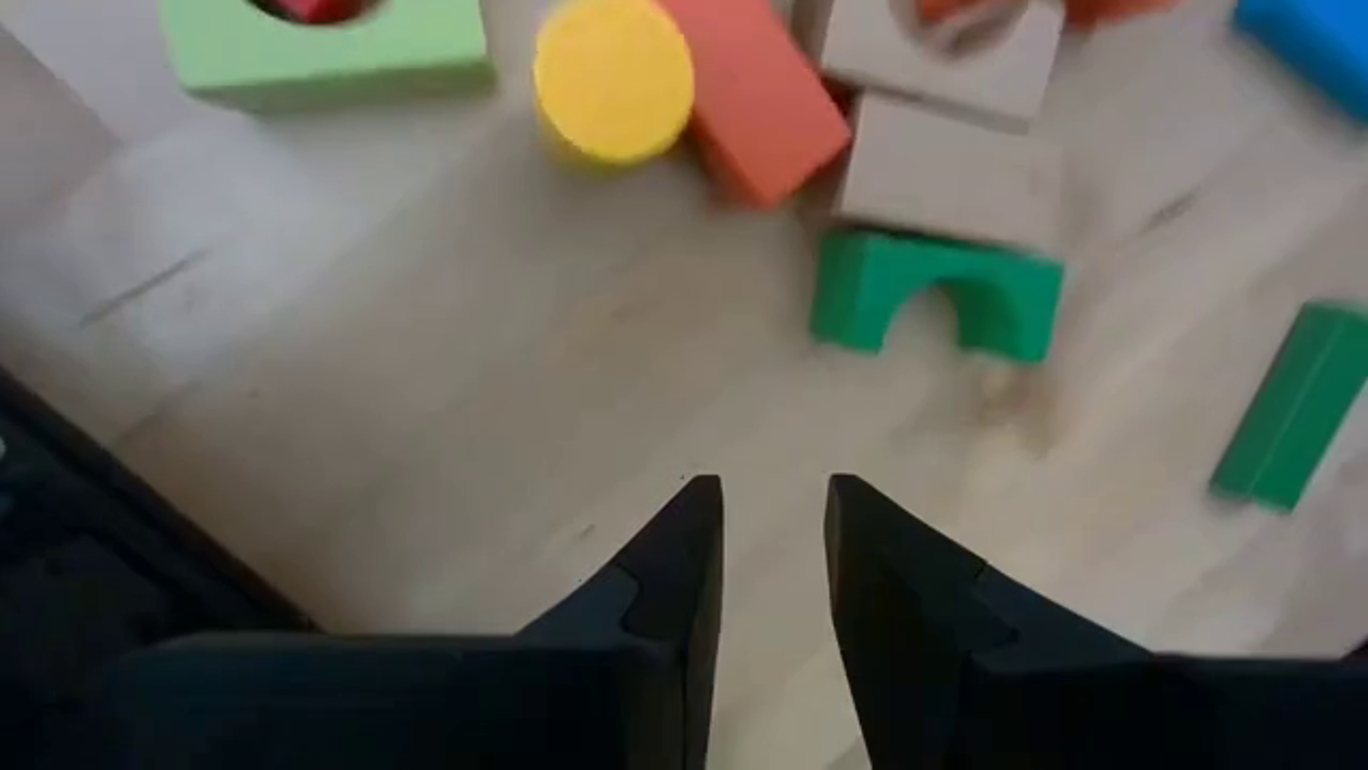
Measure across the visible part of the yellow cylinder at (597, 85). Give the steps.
Physical span ≈ 2.9 cm
Edge pixels: (533, 85), (693, 85)
Apparent span = 693 - 533 = 160 px
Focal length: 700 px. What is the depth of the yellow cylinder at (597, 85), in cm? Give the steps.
Depth = focal length * physical span / apparent span = 700 * 2.9 / 160 = 12.7 cm
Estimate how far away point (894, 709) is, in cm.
7.7
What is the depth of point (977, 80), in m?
0.170
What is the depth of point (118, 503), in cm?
16.8
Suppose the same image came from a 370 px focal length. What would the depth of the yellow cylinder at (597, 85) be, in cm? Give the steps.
Depth = focal length * physical span / apparent span = 370 * 2.9 / 160 = 6.7 cm
